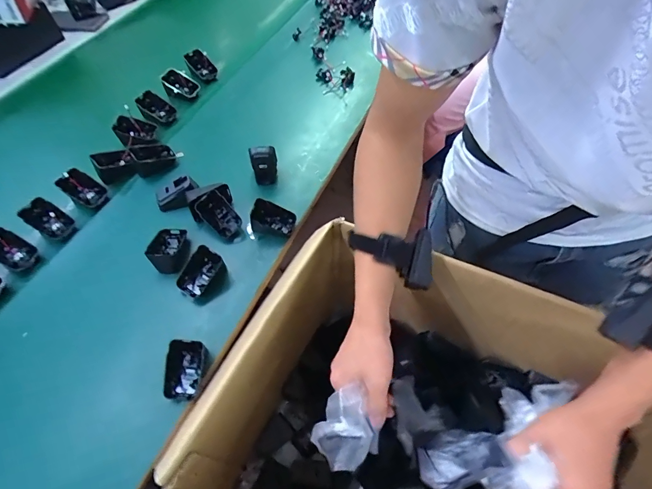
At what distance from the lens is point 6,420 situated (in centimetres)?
54.7

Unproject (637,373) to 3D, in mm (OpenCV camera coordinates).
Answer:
(298, 123, 361)

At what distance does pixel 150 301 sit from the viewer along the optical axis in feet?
2.256

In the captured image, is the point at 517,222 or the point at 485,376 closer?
the point at 517,222

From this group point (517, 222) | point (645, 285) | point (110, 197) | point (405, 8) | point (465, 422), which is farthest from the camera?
point (110, 197)

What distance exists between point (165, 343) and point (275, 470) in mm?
302

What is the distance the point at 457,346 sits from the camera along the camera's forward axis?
64.4cm

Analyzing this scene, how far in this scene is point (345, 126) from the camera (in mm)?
743

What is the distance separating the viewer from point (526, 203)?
1.611 feet

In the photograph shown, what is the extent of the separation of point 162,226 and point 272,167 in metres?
0.229

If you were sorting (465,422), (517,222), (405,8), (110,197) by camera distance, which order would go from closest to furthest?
(405,8) < (517,222) < (465,422) < (110,197)

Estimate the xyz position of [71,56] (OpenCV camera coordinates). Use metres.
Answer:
(-0.621, -0.460, 0.922)

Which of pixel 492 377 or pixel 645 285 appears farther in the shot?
pixel 492 377

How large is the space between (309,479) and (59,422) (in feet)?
1.320

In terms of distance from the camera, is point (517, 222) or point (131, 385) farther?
point (131, 385)

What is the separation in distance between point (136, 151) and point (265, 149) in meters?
0.232

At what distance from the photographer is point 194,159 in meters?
0.767

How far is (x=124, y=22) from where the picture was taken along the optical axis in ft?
3.348

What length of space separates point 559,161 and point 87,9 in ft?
4.197

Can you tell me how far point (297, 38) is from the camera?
0.885m

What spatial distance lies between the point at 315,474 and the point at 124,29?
1.172m

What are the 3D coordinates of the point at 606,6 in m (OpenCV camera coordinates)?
(0.166, -0.141, 0.223)

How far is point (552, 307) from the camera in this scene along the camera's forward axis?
0.459m
